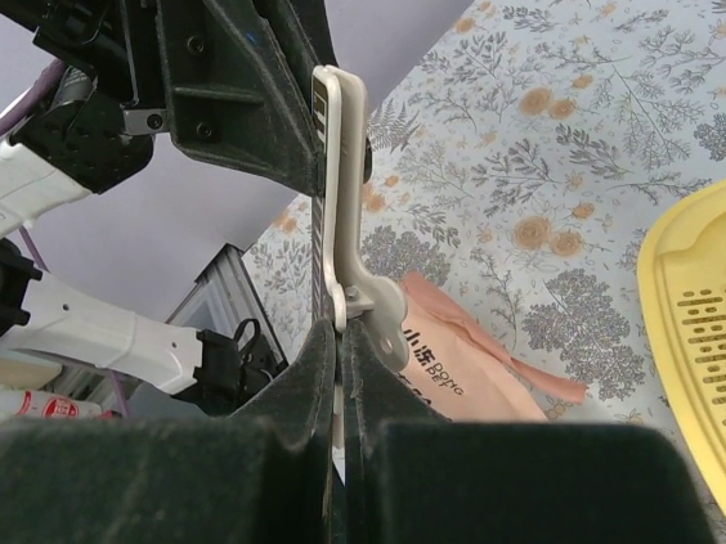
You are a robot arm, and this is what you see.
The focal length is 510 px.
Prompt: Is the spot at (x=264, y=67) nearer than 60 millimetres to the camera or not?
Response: no

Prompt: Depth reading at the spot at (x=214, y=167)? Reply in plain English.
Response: The depth of the spot at (x=214, y=167) is 803 millimetres.

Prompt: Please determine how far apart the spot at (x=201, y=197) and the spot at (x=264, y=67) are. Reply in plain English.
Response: The 3D distance between the spot at (x=201, y=197) and the spot at (x=264, y=67) comes to 722 millimetres.

